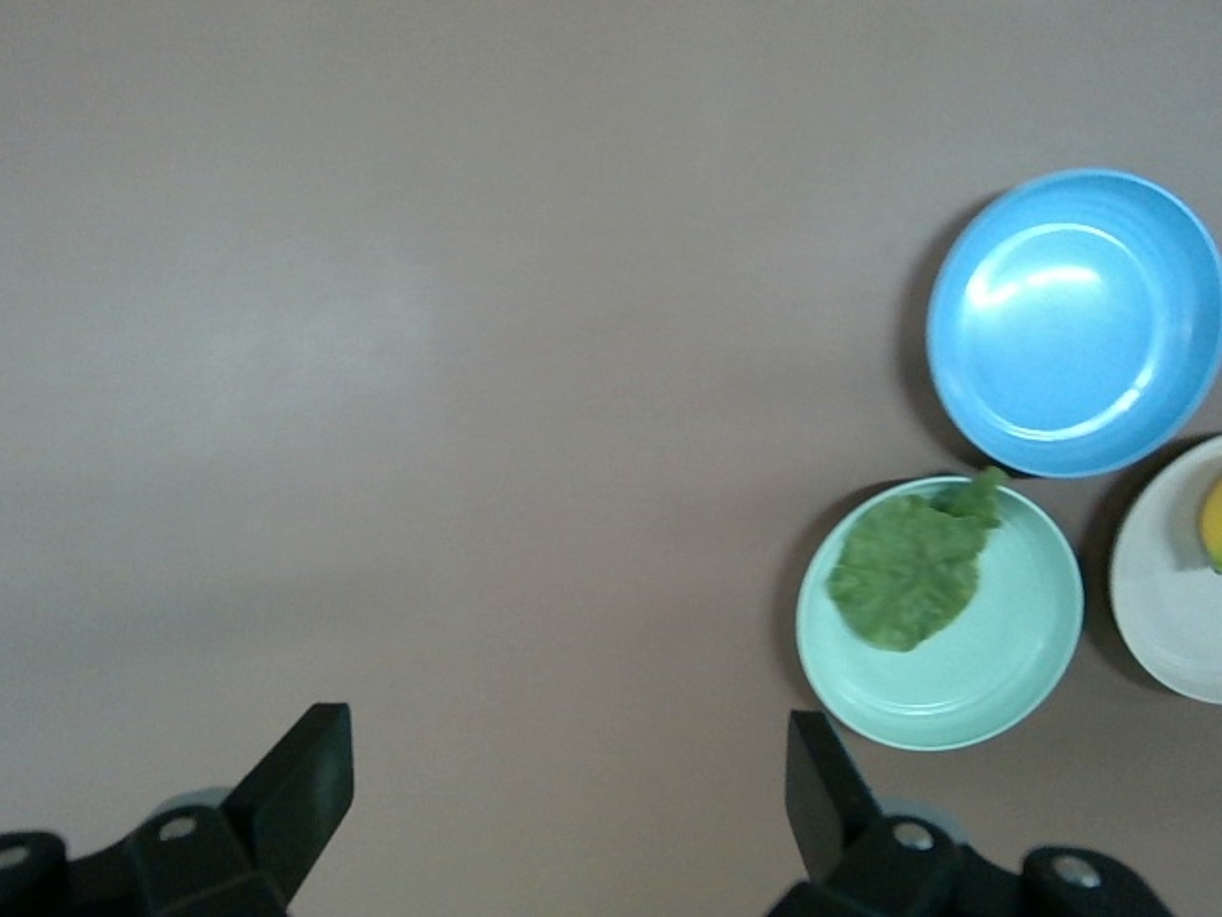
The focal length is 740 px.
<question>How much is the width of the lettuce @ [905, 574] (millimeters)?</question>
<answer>98 mm</answer>
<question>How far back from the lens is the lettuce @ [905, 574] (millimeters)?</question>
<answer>517 mm</answer>
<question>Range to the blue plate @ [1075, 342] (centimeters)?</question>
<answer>50.7 cm</answer>
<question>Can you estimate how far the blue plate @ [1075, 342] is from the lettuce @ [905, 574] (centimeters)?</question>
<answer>19.8 cm</answer>
